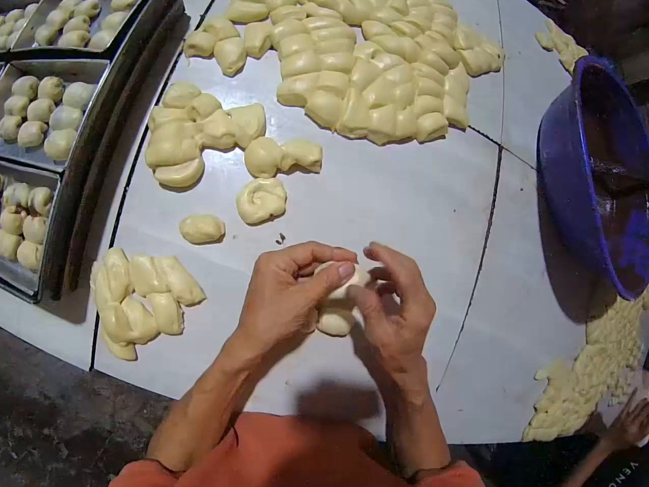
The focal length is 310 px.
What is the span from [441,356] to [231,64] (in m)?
0.49

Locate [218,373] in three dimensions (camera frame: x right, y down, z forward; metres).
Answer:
(-0.098, 0.123, 0.266)

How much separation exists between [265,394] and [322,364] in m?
0.08

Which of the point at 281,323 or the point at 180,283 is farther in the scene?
the point at 180,283

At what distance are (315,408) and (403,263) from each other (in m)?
0.24

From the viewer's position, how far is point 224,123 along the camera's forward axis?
342 mm

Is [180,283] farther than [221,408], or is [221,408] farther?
[180,283]

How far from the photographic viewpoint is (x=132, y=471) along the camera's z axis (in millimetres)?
213

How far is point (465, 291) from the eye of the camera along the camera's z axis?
42.3 centimetres

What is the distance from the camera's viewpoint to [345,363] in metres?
0.39

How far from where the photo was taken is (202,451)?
26.2 centimetres

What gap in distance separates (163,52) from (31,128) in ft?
0.69

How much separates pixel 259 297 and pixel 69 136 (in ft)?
0.93

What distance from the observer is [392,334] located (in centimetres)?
28.2

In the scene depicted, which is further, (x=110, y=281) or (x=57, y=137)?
(x=110, y=281)

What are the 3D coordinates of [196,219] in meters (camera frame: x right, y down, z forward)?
(-0.146, -0.029, 0.337)

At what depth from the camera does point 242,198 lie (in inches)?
13.95

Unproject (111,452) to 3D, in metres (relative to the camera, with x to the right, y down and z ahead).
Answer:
(-0.472, 0.478, 0.470)

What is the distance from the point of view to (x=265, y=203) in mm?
356

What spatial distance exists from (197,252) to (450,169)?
36.4 cm

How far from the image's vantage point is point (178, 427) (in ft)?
0.84
